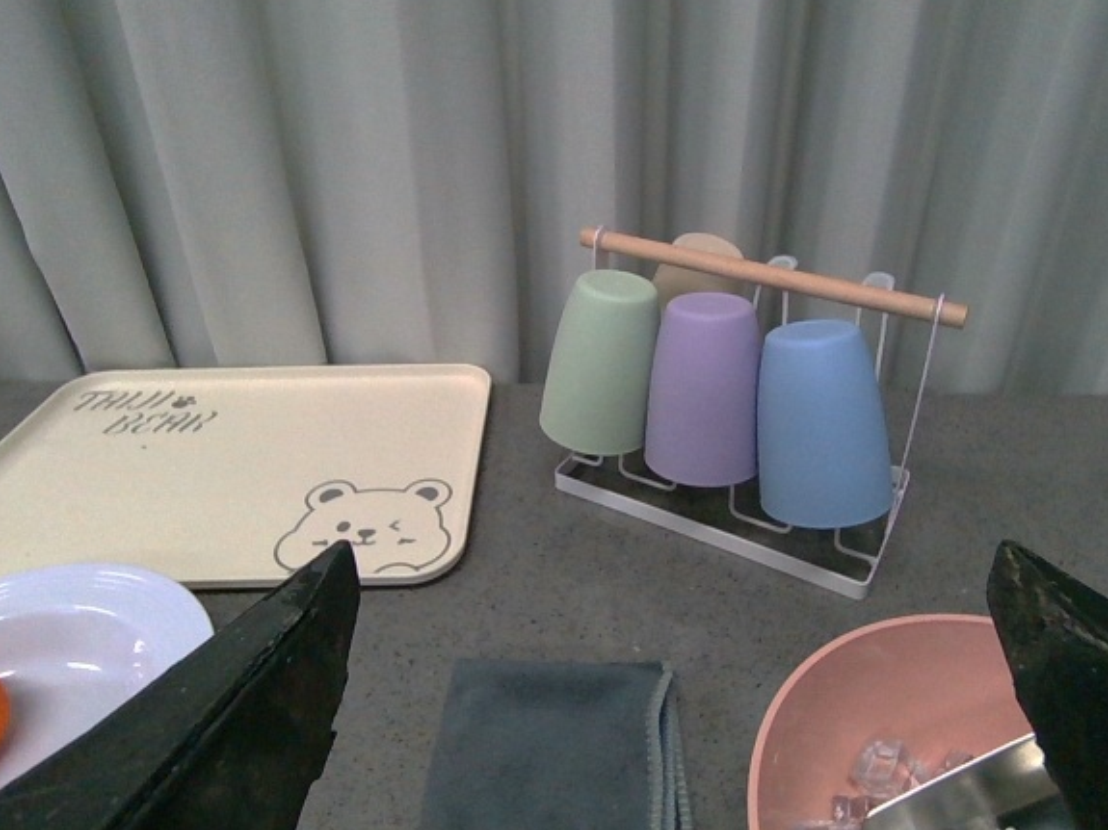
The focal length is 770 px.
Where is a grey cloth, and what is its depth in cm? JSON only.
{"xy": [550, 750], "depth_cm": 37.9}
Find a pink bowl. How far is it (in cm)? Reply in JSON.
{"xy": [923, 678], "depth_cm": 33.7}
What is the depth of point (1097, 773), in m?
0.08
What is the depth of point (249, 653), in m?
0.08
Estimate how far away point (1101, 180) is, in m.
0.64
